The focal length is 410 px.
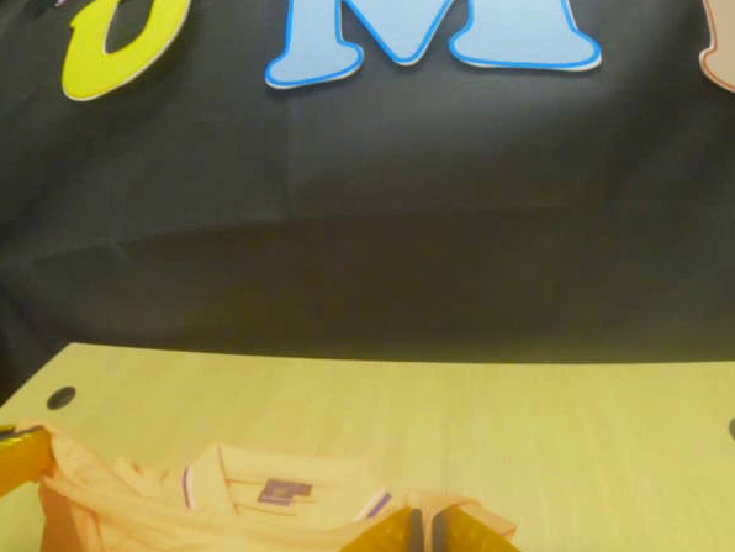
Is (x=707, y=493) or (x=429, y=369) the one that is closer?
(x=707, y=493)

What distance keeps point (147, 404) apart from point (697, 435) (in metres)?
0.58

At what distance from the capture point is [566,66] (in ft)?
0.97

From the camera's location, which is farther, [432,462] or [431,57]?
[431,57]

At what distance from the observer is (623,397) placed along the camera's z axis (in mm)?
314

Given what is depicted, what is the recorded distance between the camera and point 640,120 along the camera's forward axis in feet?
0.96

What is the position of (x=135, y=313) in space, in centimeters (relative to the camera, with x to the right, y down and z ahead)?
(-34.2, 4.5, 50.2)

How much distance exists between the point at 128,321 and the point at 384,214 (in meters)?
0.42

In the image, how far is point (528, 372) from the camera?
0.38m

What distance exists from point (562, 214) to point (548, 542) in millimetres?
327

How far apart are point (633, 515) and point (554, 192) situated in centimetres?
33.0

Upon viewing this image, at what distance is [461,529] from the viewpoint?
0.336 feet

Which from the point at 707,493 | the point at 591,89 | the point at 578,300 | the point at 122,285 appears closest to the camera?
the point at 707,493

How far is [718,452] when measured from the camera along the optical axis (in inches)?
8.24

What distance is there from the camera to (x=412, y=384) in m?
0.38

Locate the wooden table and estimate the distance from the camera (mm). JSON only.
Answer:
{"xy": [644, 501], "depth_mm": 192}

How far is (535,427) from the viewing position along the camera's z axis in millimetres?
297

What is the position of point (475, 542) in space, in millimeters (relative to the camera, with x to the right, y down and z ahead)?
(31, 93, 93)
